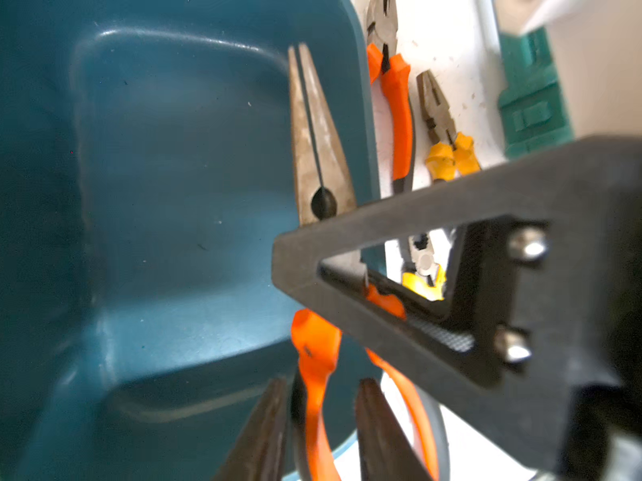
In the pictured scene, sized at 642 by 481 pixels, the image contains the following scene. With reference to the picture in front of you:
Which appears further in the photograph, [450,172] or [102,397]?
[450,172]

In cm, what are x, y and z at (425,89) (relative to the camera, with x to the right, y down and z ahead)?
(8.7, -11.7, 22.1)

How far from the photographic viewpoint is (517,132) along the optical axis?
261 mm

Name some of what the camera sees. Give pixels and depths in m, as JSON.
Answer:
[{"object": "long-nose pliers", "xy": [316, 145], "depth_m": 0.084}]

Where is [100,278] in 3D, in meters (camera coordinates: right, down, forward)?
(-0.123, 0.020, 0.152)

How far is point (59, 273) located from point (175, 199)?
0.217 ft

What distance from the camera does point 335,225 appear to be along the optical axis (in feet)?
0.24

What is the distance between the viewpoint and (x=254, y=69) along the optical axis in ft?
0.60

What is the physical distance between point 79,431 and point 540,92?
0.40m

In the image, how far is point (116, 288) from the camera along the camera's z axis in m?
0.15

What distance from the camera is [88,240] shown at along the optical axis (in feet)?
0.49

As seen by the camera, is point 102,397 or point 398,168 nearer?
point 102,397

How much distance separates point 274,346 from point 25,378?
11.9cm

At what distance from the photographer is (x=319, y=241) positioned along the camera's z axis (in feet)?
0.25

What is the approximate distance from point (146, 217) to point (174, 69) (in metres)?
0.09

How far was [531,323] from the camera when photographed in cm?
5.6

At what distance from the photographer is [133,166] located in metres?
0.16

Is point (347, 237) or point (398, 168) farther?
point (398, 168)
